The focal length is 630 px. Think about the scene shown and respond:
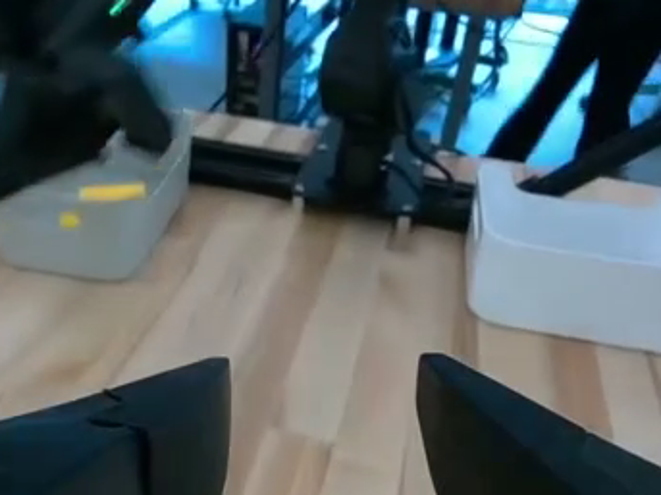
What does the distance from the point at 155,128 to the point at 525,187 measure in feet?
1.36

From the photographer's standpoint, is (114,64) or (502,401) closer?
(502,401)

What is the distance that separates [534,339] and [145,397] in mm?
467

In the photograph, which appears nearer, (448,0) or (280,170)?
(280,170)

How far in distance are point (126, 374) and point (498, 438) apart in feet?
1.27

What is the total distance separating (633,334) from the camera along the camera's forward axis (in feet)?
1.64

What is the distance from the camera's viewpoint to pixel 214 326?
18.69 inches

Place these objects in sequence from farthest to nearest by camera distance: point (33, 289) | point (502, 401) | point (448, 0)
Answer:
point (448, 0)
point (33, 289)
point (502, 401)

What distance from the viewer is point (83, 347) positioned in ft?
1.43

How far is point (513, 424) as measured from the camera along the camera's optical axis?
7.9cm

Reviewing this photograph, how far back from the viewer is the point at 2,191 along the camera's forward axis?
27.4 centimetres

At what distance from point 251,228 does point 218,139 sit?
0.19 metres

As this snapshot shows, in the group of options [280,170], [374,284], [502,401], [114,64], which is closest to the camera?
[502,401]

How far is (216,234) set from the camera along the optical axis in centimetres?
58.3

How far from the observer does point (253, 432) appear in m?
0.40

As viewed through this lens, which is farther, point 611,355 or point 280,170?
point 280,170

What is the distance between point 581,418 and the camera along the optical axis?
1.447 ft

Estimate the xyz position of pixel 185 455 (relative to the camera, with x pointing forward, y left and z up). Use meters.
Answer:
(0.072, 0.017, -0.025)

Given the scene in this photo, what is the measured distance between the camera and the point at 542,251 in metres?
0.47

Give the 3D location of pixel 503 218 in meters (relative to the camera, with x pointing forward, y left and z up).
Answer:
(0.594, -0.157, 0.026)

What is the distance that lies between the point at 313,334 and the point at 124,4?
270mm

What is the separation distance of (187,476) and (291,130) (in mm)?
744

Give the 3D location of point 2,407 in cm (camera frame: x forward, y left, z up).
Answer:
(38.2, 21.4, -10.4)
